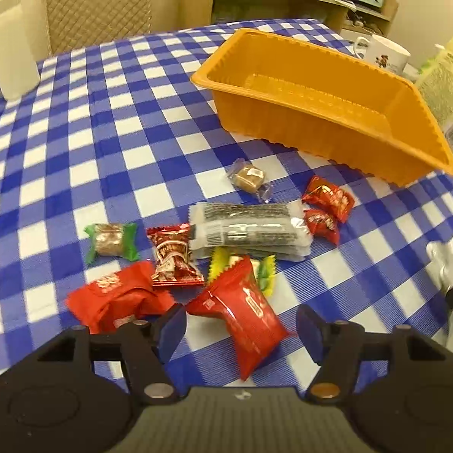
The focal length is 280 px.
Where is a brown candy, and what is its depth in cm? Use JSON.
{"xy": [247, 176], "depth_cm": 23.7}
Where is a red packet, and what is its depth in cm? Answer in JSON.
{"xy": [245, 315], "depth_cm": 15.1}
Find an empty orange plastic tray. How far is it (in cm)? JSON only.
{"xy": [417, 118], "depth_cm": 29.2}
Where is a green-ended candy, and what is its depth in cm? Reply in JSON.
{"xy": [110, 239], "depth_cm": 18.8}
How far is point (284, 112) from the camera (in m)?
0.232
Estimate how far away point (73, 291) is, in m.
0.163
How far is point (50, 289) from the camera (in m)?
0.173
